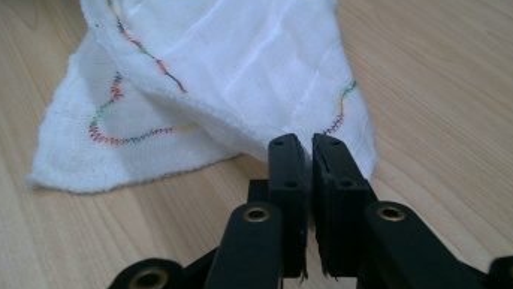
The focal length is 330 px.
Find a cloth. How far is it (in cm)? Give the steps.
Position in the image: (208, 71)
Edges: (68, 74), (363, 100)
Size in pixels = √((363 − 68)² + (100 − 74)²) = 296 px
Real size ≈ 17.5 cm
Depth = focal length × real size / size in pixels = 330 × 17.5 / 296 = 19.5 cm
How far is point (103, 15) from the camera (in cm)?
20.4
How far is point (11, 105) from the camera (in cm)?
18.2
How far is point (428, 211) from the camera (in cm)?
16.5
